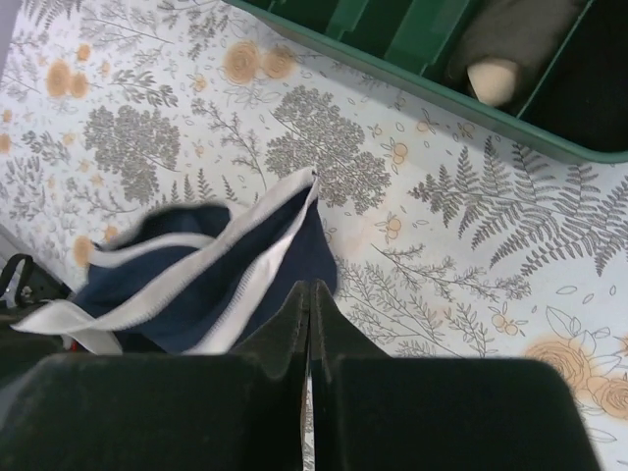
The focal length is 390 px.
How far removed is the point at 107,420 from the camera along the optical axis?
31mm

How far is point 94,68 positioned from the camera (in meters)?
0.451

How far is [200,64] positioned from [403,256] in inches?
10.87

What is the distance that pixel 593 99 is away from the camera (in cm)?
20.7

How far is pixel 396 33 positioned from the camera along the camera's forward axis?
29.4cm

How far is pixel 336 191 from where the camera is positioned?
330 mm

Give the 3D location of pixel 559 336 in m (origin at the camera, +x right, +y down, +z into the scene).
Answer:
(0.171, 0.067, 0.266)

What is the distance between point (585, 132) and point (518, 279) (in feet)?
0.363

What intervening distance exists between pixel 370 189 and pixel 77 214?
14.80 inches

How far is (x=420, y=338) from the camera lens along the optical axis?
307 mm

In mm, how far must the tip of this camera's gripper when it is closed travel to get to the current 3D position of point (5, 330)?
121

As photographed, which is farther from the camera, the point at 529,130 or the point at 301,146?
the point at 301,146

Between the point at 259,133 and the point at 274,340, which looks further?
the point at 259,133

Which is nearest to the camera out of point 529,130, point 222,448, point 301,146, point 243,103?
point 222,448

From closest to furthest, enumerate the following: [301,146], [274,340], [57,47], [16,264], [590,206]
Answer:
[274,340] → [590,206] → [301,146] → [57,47] → [16,264]

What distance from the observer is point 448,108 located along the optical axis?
10.82 inches

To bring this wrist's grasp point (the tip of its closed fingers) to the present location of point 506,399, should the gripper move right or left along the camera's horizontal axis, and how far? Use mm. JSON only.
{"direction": "right", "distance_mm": 17}

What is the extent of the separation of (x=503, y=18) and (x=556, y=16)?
2.6 cm

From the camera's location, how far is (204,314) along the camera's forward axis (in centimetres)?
22.4

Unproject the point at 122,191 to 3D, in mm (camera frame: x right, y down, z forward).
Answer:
(-220, -55, 439)

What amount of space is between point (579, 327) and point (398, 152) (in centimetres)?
17.9

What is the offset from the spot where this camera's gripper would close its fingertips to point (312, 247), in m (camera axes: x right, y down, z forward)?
(0.000, -0.013, 0.141)

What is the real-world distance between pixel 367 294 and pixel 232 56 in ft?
0.848

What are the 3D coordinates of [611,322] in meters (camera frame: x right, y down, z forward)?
(0.198, 0.055, 0.253)

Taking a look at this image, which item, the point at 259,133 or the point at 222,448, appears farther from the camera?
the point at 259,133

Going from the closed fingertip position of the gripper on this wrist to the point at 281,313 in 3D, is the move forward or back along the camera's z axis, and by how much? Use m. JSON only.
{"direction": "back", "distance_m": 0.041}

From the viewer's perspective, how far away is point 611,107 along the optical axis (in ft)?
0.660
